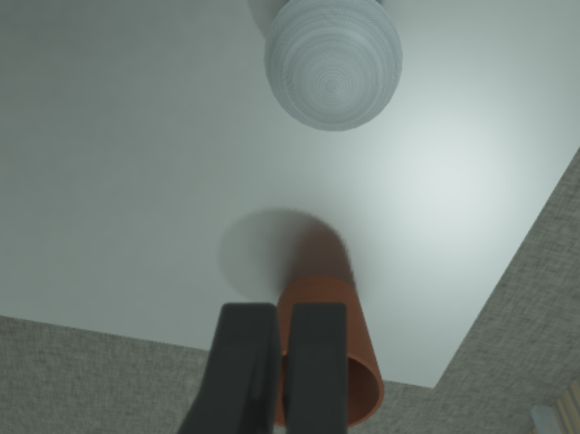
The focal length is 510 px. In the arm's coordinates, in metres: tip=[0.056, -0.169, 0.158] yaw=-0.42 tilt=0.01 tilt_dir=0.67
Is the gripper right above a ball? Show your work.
Ball: pixel (332, 58)
Spot straight below the gripper: (319, 42)
Gap right in the picture ~ 0.005 m
Gap up in the picture ~ -0.006 m
Picture right, in the arm's axes = (cos(yaw), sin(yaw)) = (cos(-0.42), sin(-0.42)) = (0.913, -0.408)
Picture up, in the arm's axes = (-sin(yaw), cos(yaw)) = (0.408, 0.913)
Move = gap right * picture right + gap up * picture up = 0.005 * (0.913, -0.408) + (-0.006) * (0.408, 0.913) = (0.002, -0.008) m
Goal = tip + move = (0.056, -0.169) + (0.002, -0.008) = (0.058, -0.177) m
Length of the move = sqrt(0.002**2 + (-0.008)**2) = 0.008 m
Lined up (within 0.02 m)? 0.008 < 0.02, so yes
